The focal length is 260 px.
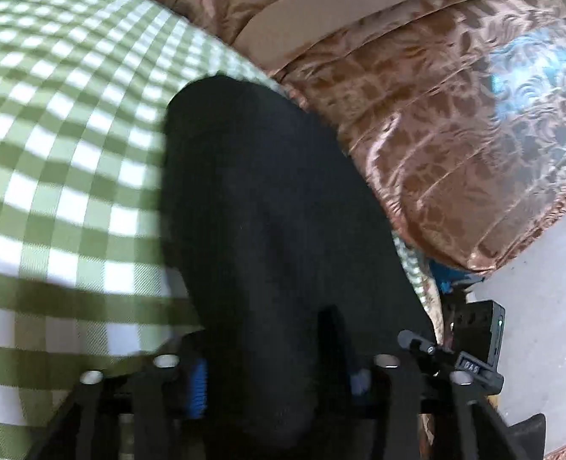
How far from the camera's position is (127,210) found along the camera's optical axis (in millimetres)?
116

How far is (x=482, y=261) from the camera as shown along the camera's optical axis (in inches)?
27.27

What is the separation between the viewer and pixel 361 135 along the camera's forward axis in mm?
498

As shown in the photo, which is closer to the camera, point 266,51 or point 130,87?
point 130,87

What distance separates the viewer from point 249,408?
7.5 centimetres

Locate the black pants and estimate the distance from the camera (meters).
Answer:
(260, 219), 0.116 meters

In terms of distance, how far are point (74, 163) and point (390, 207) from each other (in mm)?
652

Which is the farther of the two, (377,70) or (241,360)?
(377,70)

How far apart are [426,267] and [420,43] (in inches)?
27.11

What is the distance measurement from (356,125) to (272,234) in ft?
1.478

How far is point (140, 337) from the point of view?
0.095 metres

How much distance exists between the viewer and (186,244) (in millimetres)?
110

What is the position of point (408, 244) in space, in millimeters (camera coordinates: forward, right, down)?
(694, 363, 38)

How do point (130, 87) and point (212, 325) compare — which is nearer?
point (212, 325)

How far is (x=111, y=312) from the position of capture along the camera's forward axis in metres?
0.090

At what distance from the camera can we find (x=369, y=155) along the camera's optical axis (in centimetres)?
52.0

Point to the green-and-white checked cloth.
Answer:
(43, 185)

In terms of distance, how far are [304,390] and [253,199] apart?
84 mm

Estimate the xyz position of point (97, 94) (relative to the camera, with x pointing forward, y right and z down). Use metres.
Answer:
(0.117, -0.115, -0.088)
